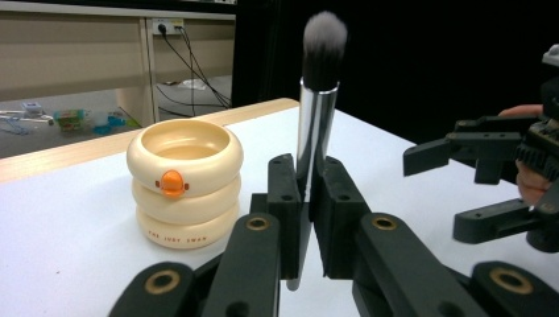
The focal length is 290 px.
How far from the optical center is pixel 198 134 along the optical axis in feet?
0.976

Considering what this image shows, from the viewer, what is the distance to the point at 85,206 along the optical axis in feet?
1.002

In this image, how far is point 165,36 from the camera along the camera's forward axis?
150.5cm

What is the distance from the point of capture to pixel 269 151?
0.462m

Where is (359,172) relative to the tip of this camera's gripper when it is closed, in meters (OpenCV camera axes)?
(0.112, 0.013, 0.324)

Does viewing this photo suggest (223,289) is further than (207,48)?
No

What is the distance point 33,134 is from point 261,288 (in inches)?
81.65

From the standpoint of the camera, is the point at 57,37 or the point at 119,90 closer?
the point at 57,37

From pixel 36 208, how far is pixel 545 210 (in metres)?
0.428

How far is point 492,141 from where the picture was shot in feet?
0.727

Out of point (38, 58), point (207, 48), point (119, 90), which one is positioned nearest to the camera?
point (38, 58)

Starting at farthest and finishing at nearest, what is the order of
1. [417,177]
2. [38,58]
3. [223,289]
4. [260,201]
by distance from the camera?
[38,58]
[417,177]
[260,201]
[223,289]

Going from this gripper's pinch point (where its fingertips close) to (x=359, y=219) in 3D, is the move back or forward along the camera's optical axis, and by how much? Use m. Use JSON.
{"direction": "back", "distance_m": 0.035}

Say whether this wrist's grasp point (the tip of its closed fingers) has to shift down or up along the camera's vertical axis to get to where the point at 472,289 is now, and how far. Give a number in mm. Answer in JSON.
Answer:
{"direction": "down", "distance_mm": 18}

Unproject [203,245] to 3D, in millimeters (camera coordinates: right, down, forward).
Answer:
(-71, 81, 268)

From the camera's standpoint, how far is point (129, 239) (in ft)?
0.907

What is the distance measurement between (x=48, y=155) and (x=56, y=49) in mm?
1154

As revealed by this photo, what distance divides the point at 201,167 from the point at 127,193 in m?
0.157

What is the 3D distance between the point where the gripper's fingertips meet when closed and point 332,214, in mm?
36

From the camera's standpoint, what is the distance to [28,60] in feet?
3.908

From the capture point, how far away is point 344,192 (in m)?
0.082

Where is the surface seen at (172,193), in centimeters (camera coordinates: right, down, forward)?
(-8.4, 2.7, 22.4)

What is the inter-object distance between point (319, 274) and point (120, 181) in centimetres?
25.8

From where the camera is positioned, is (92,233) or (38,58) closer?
(92,233)

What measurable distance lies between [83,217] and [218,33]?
1.640 metres

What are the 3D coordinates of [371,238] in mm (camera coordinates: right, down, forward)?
(21, 18, 65)

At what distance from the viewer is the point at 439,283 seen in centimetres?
5.1
